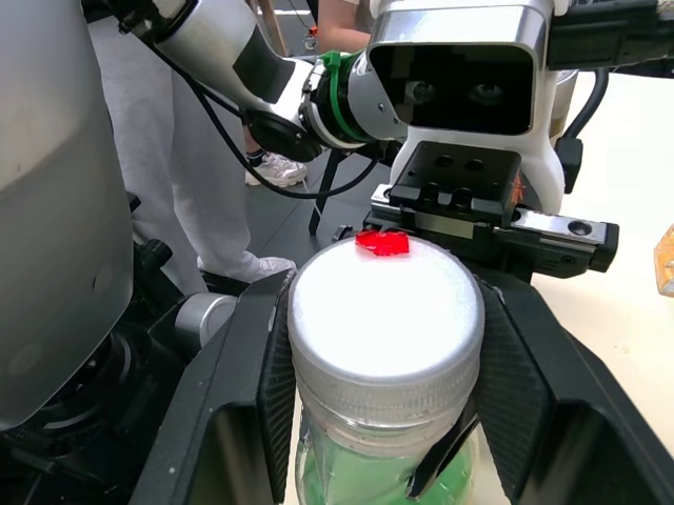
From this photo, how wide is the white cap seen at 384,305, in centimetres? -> Roughly 3.5 cm.
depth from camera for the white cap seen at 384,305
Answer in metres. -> Its depth is about 0.078 m.
